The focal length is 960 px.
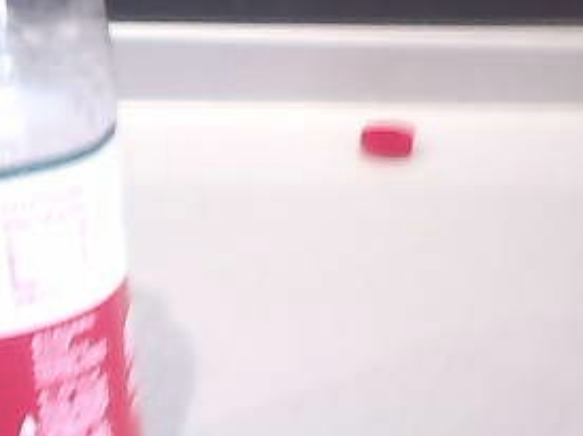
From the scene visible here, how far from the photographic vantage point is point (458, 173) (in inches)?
21.70

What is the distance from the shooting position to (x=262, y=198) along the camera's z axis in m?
0.518

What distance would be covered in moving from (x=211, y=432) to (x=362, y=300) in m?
0.107

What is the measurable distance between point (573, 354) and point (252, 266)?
0.148m

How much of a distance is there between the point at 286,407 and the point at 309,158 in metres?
0.252

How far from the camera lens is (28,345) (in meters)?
0.215

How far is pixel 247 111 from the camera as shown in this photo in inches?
25.69

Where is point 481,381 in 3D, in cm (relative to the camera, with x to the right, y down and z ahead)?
(7.0, 6.0, 35.6)

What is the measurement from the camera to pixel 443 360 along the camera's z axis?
370 mm

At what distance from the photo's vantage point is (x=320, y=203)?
1.679 ft

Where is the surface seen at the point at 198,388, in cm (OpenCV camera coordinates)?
(-3.3, 6.2, 35.4)

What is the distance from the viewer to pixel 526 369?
365 mm

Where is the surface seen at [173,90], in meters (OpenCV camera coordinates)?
(-0.079, -0.086, 0.649)

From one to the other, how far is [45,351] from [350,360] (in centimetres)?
17.3

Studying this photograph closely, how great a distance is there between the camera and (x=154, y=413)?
0.341 meters

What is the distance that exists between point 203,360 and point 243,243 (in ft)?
0.339

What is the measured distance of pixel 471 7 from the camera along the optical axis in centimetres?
64.5
